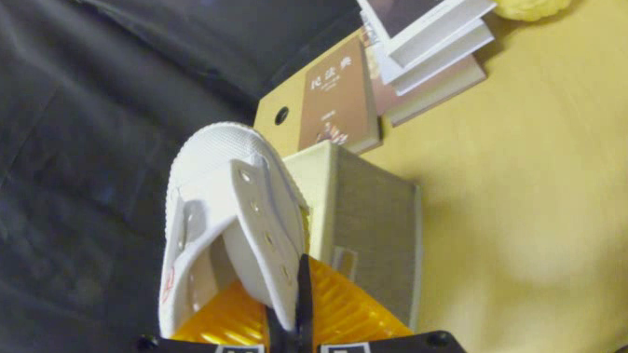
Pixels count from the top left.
Let me know the depth of the point at (62, 61). Use mm.
Answer: approximately 664 mm
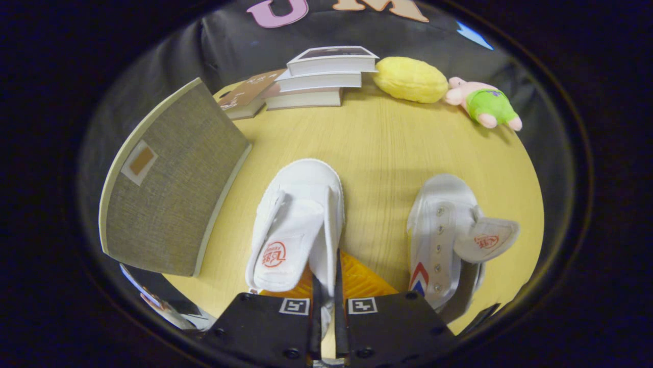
Let me know the depth of the yellow plush toy near (410, 79). Use mm.
Answer: approximately 216 mm
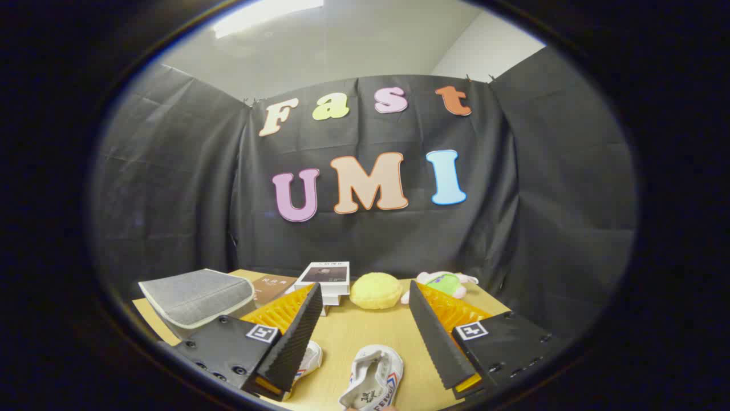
Let me know the depth of the desk near (365, 331). Use mm.
Answer: approximately 393 mm
